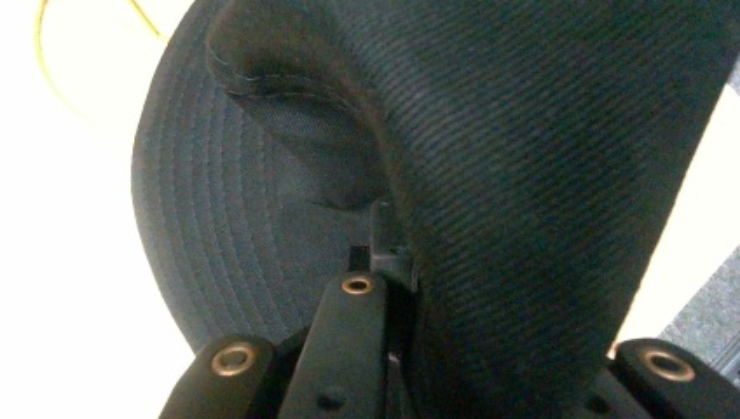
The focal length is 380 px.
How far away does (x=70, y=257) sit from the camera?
250 millimetres

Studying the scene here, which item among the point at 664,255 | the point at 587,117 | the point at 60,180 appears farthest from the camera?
the point at 664,255

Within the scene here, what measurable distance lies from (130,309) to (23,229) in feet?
0.28

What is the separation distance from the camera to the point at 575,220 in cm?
5.2

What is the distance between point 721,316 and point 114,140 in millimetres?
1448

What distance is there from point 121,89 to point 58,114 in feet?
0.14

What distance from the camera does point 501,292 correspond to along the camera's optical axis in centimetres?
5.5

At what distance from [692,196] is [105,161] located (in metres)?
0.46

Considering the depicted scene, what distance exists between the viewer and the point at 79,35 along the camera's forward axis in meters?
0.26

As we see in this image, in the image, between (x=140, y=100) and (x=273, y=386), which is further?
(x=140, y=100)

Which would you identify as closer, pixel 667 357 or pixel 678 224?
pixel 667 357

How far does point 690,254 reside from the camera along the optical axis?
31.6cm

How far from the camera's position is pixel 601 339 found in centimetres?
5.4

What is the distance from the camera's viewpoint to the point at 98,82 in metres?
0.26

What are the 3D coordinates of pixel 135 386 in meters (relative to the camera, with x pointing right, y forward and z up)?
(-0.153, 0.247, -0.117)

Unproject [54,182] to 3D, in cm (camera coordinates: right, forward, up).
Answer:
(-21.1, 25.3, 1.8)

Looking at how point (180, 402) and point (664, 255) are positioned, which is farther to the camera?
point (664, 255)

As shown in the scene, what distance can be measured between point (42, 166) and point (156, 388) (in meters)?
0.17

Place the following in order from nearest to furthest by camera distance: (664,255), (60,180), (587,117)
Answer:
(587,117) < (60,180) < (664,255)

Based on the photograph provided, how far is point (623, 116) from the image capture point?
0.05m

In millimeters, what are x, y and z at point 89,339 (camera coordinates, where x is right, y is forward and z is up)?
(-183, 246, -85)

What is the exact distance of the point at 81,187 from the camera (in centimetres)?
25.5

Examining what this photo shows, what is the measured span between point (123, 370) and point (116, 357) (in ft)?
0.03
